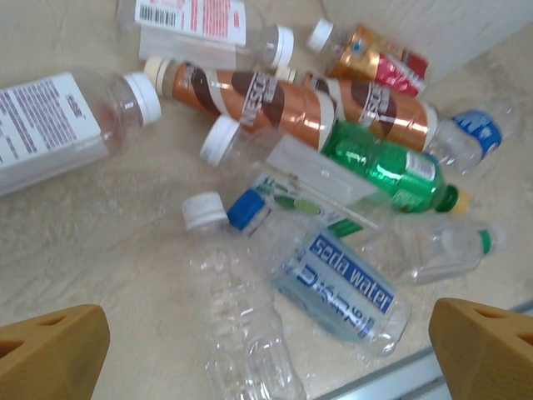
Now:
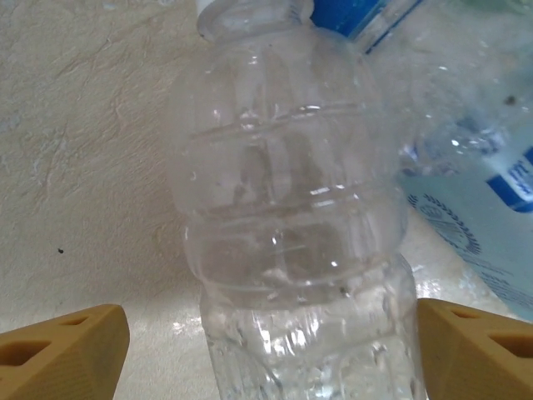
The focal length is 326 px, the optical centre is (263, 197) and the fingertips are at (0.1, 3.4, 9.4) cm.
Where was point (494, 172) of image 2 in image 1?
[297, 274]
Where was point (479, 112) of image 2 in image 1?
[288, 256]
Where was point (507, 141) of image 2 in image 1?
[298, 263]
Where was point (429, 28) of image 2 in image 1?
[272, 222]
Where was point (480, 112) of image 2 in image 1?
[288, 256]
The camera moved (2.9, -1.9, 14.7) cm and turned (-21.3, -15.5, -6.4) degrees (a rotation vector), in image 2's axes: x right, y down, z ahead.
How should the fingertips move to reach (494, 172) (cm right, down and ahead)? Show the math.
Same point in image 1: (297, 274)
Lens distortion: small
Corrected for the turn = (297, 274) rotated by (21.3, 15.5, 6.4) degrees = (388, 160)
Shift in x = 388 - 494 = -106 px
Pixels from centre = 388 - 263 = 125 px
Depth = (focal length * move right - pixels from centre * move ahead) / shift = (326 * 2.9 - 125 * 14.7) / (-106) = (945.4 - 1837.5) / (-106) = -892.1 / (-106) = 8.4 cm
Right of the camera = (x - centre x) * depth / focal length = (494 - 263) * 8.4 / 326 = 6.0 cm
Down from the camera = (y - centre y) * depth / focal length = (172 - 197) * 8.4 / 326 = -0.6 cm
From the fingertips = (right, down, depth) - fingertips = (6.0, -0.6, 8.4) - (0.1, 3.4, 9.4) = (5.9, -4.0, -1.0) cm
Between the fingers? no
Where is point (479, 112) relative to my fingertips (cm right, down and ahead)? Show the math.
Same point in image 1: (288, 256)
Lens distortion: small
Corrected for the turn = (288, 256) rotated by (21.3, 15.5, 6.4) degrees = (382, 141)
Shift in x = 382 - 479 = -97 px
Pixels from centre = 382 - 263 = 119 px
Depth = (focal length * move right - pixels from centre * move ahead) / shift = (326 * 2.9 - 119 * 14.7) / (-97) = (945.4 - 1749.3) / (-97) = -803.9 / (-97) = 8.3 cm
Right of the camera = (x - centre x) * depth / focal length = (479 - 263) * 8.3 / 326 = 5.5 cm
Down from the camera = (y - centre y) * depth / focal length = (112 - 197) * 8.3 / 326 = -2.2 cm
From the fingertips = (right, down, depth) - fingertips = (5.5, -2.2, 8.3) - (0.1, 3.4, 9.4) = (5.4, -5.6, -1.1) cm
Between the fingers? no
